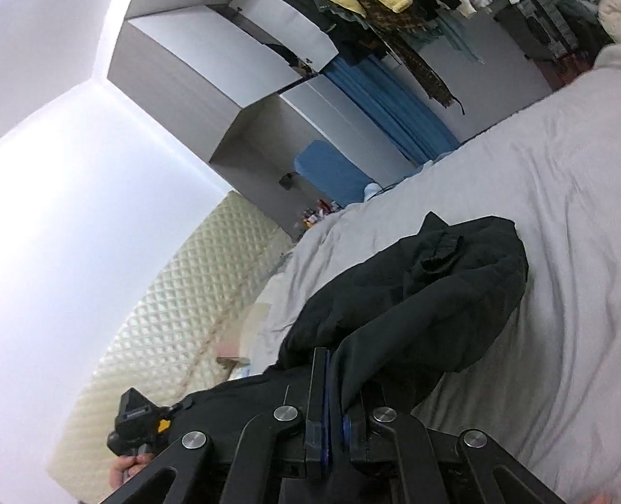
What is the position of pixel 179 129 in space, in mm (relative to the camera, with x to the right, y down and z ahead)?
(-780, -738, 1510)

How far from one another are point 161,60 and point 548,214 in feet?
5.791

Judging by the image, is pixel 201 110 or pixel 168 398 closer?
pixel 168 398

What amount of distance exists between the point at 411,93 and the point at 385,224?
5.333 ft

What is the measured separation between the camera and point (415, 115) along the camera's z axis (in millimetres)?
2011

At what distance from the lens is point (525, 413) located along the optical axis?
22.5cm

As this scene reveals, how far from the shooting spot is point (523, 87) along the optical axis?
154.4 cm

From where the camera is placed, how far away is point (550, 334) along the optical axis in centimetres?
26.3

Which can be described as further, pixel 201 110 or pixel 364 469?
pixel 201 110

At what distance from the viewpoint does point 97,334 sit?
1.033 m

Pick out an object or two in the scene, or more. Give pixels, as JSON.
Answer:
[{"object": "black jacket", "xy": [426, 296]}, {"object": "bed", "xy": [593, 248]}]

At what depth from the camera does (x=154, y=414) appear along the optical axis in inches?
13.63

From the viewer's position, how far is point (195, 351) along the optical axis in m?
1.171

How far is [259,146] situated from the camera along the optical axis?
185.4cm

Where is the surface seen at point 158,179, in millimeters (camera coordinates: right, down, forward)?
(-879, -434, 1504)

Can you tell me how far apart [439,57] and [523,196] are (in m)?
1.897

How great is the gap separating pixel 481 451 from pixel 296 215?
185.3 cm

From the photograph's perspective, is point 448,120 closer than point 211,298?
No
